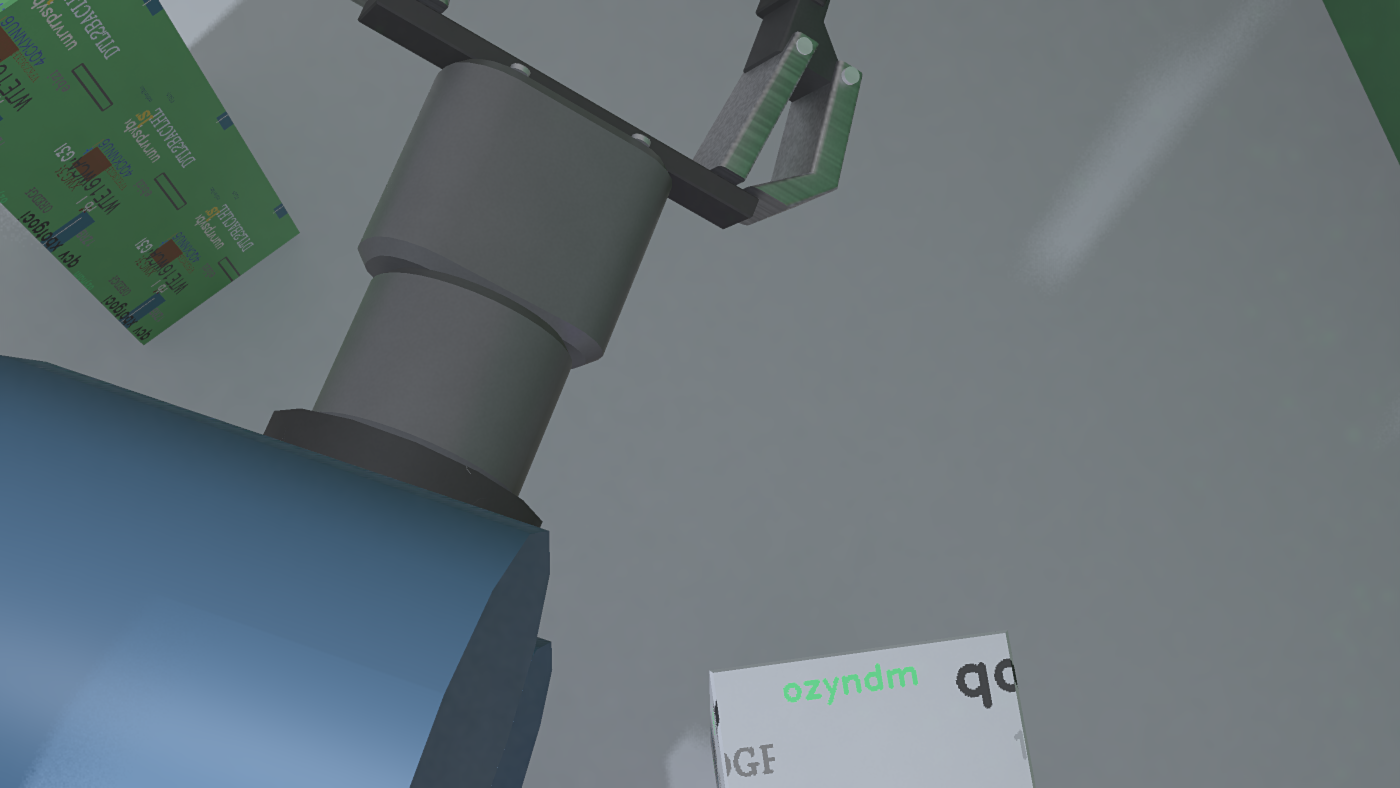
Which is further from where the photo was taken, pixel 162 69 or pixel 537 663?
pixel 162 69

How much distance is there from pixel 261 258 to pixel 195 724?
42.9 centimetres

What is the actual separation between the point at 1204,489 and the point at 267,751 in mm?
455

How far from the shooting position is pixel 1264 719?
0.640 m

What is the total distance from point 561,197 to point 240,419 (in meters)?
0.267

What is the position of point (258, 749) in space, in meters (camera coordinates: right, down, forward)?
(-0.064, 0.051, 0.273)

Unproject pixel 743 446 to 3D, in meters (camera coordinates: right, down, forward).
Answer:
(0.015, 0.018, 0.666)

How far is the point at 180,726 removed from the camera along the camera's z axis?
274 millimetres

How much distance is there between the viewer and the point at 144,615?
27.8cm

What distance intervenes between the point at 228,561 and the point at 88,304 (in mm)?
428

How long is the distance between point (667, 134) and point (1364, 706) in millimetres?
315

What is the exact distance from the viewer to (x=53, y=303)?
682 millimetres

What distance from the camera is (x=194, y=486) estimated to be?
29.2cm

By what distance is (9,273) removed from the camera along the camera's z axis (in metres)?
0.685

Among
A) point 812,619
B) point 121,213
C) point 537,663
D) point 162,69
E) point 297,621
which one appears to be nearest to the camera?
point 297,621

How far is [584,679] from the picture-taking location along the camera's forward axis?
64.5 centimetres

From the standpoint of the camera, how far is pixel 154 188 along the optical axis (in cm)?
59.2

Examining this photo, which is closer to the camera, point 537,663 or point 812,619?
point 537,663

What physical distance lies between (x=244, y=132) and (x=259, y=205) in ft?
0.203

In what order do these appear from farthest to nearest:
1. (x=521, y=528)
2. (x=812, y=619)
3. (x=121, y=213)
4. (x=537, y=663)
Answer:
(x=812, y=619)
(x=121, y=213)
(x=537, y=663)
(x=521, y=528)

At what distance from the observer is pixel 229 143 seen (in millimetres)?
601

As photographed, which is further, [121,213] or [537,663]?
[121,213]

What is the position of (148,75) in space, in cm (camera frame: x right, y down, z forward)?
(-15.7, -9.0, 53.9)
